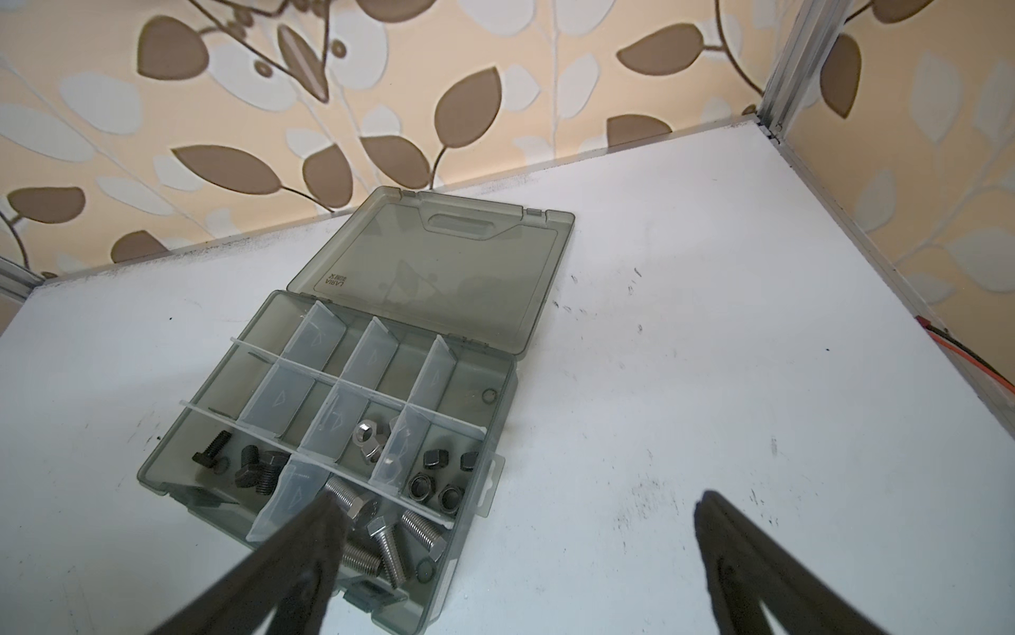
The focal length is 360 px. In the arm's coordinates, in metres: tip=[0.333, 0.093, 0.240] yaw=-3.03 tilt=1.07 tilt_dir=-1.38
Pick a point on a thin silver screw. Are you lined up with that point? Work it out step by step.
Thin silver screw: pixel (378, 527)
Where the gripper would land if it went straight down: (560, 546)
Error right in the picture ≈ -0.143 m
Error up in the picture ≈ 0.013 m
Picture right, in the arm's axes = (cos(yaw), sin(yaw)) = (cos(-3.03), sin(-3.03)) = (-0.994, -0.111)
Picture up, in the arm's axes = (-sin(yaw), cos(yaw)) = (0.111, -0.994)
Move = error right × picture right + error up × picture up = -0.143 × (-0.994, -0.111) + 0.013 × (0.111, -0.994) = (0.144, 0.003) m
Goal = tip + move = (0.333, 0.093) + (0.144, 0.003) = (0.477, 0.096) m
Distance to move = √(0.144² + 0.003²) = 0.144 m
Lined up (within 0.02 m)? 0.144 ≥ 0.02, so no
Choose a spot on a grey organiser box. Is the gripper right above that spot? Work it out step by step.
Grey organiser box: pixel (393, 336)
Where the gripper would land if it went straight down: (560, 546)
Error right in the picture ≈ -0.166 m
Error up in the picture ≈ 0.182 m
Picture right, in the arm's axes = (cos(yaw), sin(yaw)) = (cos(-3.03), sin(-3.03)) = (-0.994, -0.111)
Picture up, in the arm's axes = (-sin(yaw), cos(yaw)) = (0.111, -0.994)
Move = error right × picture right + error up × picture up = -0.166 × (-0.994, -0.111) + 0.182 × (0.111, -0.994) = (0.185, -0.162) m
Goal = tip + move = (0.333, 0.093) + (0.185, -0.162) = (0.518, -0.069) m
Distance to move = √(0.185² + (-0.162)²) = 0.246 m
Lined up (within 0.02 m)? 0.246 ≥ 0.02, so no
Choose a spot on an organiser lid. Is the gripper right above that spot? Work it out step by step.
Organiser lid: pixel (442, 263)
Where the gripper would land if it went straight down: (560, 546)
Error right in the picture ≈ -0.126 m
Error up in the picture ≈ 0.281 m
Picture right, in the arm's axes = (cos(yaw), sin(yaw)) = (cos(-3.03), sin(-3.03)) = (-0.994, -0.111)
Picture up, in the arm's axes = (-sin(yaw), cos(yaw)) = (0.111, -0.994)
Move = error right × picture right + error up × picture up = -0.126 × (-0.994, -0.111) + 0.281 × (0.111, -0.994) = (0.156, -0.265) m
Goal = tip + move = (0.333, 0.093) + (0.156, -0.265) = (0.489, -0.172) m
Distance to move = √(0.156² + (-0.265)²) = 0.308 m
Lined up (within 0.02 m)? 0.308 ≥ 0.02, so no
